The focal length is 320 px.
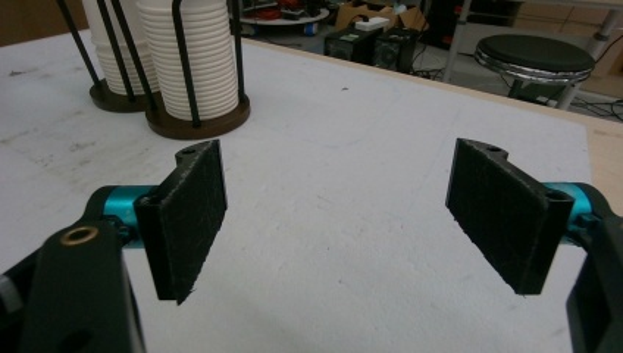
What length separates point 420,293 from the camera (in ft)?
0.611

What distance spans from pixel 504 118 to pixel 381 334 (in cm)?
29.9

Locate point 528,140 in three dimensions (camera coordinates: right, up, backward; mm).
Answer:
(219, 36, -320)

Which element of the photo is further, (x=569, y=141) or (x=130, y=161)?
(x=569, y=141)

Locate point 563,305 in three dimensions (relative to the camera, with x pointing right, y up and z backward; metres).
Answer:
(0.145, -0.074, -0.182)

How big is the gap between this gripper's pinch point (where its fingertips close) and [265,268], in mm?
106

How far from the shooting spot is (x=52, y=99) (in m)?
0.373

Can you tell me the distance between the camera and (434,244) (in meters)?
0.215

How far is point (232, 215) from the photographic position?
0.231 m

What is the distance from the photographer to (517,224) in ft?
0.251

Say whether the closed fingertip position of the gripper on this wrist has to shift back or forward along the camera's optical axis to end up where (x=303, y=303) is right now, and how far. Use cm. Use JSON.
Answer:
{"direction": "forward", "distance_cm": 6.8}

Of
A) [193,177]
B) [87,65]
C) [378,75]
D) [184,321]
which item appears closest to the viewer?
[193,177]

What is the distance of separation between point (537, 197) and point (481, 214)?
0.074 feet

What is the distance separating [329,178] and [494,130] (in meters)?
0.198

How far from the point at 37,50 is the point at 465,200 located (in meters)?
0.660

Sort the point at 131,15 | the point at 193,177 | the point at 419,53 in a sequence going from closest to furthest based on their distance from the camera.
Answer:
the point at 193,177, the point at 131,15, the point at 419,53

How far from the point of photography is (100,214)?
7.9cm

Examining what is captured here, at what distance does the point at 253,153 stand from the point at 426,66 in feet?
7.770

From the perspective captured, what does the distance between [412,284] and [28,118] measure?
40.7cm

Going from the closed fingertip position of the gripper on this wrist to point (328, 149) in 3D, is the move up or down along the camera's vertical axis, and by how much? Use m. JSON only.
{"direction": "up", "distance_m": 0.032}

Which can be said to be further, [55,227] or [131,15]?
[131,15]

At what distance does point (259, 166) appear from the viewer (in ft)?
0.912

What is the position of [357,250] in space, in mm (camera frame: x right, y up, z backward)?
(30, -49, -210)

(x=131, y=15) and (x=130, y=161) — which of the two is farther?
(x=131, y=15)

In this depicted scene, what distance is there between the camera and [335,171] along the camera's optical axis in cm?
27.5

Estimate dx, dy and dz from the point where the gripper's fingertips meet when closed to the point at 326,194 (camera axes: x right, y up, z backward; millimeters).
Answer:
(3, -8, -139)

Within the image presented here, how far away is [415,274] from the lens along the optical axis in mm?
196
